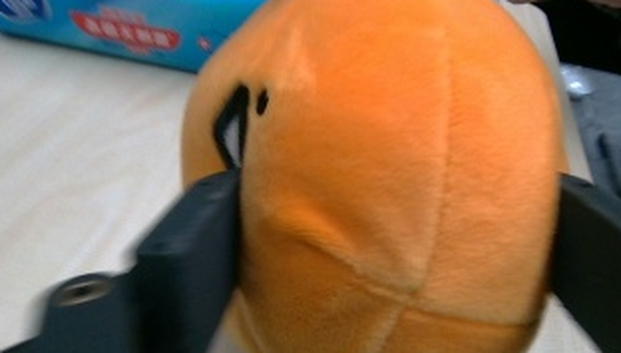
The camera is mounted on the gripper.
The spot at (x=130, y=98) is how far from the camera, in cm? About 24.4 cm.
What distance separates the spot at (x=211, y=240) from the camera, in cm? About 7.4 cm.
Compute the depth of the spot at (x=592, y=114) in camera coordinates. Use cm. About 136.4 cm.
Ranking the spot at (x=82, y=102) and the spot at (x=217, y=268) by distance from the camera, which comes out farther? The spot at (x=82, y=102).
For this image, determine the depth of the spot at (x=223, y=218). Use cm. About 7.9 cm.
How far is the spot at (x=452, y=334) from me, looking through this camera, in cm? About 7.2 cm.
